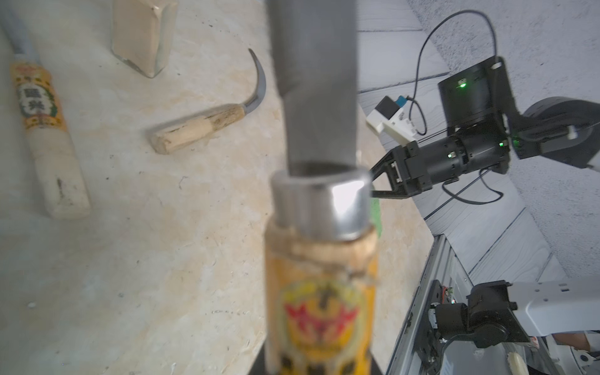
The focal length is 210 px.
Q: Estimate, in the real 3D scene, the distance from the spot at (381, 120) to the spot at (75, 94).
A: About 364mm.
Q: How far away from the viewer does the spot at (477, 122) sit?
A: About 251mm.
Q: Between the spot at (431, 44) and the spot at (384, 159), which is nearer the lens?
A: The spot at (384, 159).
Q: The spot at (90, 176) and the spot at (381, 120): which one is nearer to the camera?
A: The spot at (90, 176).
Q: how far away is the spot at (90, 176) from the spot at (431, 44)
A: About 706mm.
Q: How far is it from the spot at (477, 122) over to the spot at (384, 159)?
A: About 113mm.
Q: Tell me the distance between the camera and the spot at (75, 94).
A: About 210mm.
